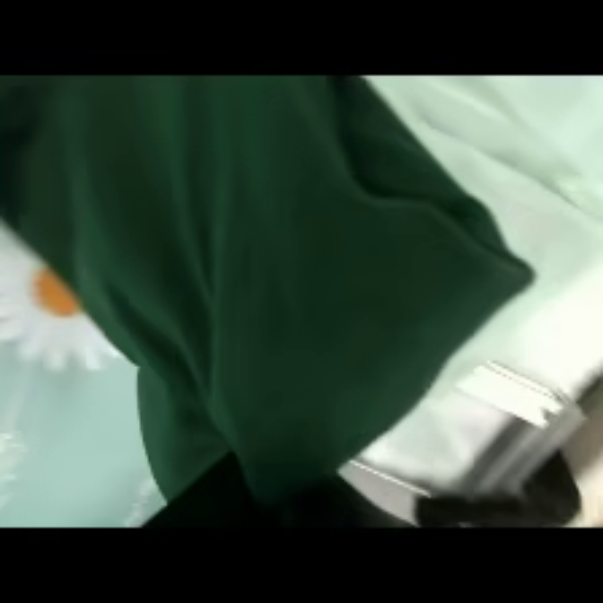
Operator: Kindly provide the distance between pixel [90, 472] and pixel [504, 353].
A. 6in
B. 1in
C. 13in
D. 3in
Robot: C
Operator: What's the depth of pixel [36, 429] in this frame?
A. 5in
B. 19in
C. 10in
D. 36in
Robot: B
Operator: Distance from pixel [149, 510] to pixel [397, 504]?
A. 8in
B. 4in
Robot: A
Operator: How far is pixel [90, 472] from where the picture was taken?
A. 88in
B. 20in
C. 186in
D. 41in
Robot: B
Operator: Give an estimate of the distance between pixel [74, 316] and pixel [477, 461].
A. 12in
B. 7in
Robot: A
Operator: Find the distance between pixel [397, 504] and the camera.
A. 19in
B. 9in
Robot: A
